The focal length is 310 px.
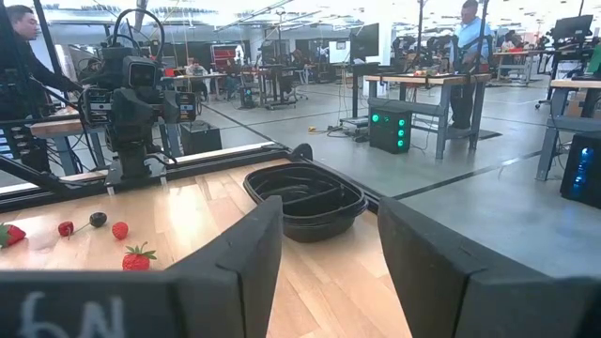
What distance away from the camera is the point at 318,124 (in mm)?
4587

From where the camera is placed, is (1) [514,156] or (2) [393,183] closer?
(2) [393,183]

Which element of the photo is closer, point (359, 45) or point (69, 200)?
point (69, 200)

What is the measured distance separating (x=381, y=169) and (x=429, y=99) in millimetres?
1168

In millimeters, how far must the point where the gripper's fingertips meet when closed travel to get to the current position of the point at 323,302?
248

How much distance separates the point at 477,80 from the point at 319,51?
103.88 inches

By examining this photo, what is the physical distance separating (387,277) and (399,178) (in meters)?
2.521

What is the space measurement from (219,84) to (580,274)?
478.0cm

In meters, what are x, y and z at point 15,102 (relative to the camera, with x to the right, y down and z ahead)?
(-1.761, -0.413, 1.866)

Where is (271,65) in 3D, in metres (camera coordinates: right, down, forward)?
(-0.473, -1.687, 4.927)

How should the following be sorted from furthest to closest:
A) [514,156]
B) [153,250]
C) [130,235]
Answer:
[514,156], [130,235], [153,250]

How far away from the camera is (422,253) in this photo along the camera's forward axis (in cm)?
7.4

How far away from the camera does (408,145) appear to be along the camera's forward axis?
3.488 metres

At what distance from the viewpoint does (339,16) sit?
4.841 m

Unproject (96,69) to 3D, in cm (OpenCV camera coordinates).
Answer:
(-37.8, -18.6, 55.7)

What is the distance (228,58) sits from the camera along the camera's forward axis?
485.3 cm

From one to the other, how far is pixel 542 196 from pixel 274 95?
3.849m

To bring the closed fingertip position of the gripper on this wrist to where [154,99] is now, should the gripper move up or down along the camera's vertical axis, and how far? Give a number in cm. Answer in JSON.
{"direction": "up", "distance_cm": 14.8}

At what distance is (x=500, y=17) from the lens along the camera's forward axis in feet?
14.917

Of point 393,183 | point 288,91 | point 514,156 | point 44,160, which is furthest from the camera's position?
point 288,91

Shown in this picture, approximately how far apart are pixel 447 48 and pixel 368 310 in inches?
147.68

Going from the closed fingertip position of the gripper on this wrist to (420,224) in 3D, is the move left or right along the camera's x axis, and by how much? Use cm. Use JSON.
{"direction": "right", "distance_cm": 2.1}

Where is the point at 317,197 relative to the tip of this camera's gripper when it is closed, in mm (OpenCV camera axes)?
(17, 27, 388)

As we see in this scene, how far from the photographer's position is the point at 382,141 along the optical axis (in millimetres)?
3604

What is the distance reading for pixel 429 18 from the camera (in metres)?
4.195

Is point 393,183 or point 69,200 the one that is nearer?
point 69,200

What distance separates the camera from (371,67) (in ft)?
11.404
